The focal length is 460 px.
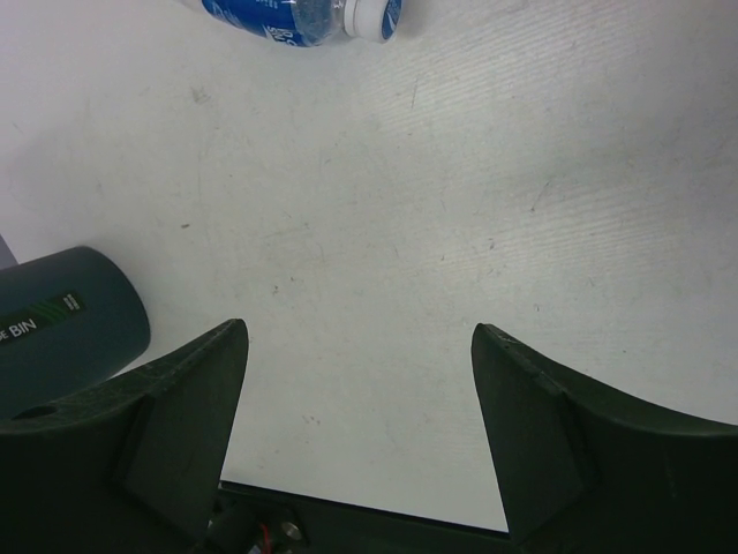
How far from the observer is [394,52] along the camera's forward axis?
27.6 cm

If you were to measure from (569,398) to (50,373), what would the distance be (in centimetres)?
50.6

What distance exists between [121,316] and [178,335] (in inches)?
2.53

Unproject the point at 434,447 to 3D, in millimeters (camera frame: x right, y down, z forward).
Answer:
(60, 153, 404)

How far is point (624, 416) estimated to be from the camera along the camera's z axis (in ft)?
0.241

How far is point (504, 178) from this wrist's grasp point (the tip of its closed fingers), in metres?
0.173

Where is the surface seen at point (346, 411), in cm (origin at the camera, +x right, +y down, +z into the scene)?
(-1.9, 13.2, 44.0)

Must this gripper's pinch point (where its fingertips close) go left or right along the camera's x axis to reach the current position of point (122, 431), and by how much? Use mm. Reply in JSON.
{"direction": "left", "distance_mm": 37}

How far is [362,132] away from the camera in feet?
1.013

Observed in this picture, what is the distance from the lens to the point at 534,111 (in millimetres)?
253

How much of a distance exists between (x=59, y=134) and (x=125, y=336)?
22.8cm

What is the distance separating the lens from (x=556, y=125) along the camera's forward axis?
0.824 feet

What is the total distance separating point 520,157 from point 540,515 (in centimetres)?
21.9

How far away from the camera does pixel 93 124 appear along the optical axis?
43.9 cm

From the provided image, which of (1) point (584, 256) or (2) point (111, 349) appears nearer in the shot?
(1) point (584, 256)

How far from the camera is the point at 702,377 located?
0.270 meters

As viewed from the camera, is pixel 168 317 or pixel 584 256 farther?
pixel 168 317

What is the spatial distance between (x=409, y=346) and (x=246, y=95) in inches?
9.17

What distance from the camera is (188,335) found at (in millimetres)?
517

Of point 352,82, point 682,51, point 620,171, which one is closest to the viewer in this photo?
point 682,51

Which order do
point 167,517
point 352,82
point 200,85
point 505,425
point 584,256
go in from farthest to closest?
point 200,85 → point 352,82 → point 584,256 → point 505,425 → point 167,517

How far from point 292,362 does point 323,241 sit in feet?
0.479

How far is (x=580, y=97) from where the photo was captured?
240 mm

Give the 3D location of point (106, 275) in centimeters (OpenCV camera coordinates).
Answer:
(-29.6, 0.0, 51.3)

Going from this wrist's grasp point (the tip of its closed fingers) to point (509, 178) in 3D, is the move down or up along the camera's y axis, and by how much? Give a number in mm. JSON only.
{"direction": "up", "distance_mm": 78}

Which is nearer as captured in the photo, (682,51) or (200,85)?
(682,51)

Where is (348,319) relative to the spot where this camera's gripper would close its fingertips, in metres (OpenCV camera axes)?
(-0.012, 0.018, 0.239)
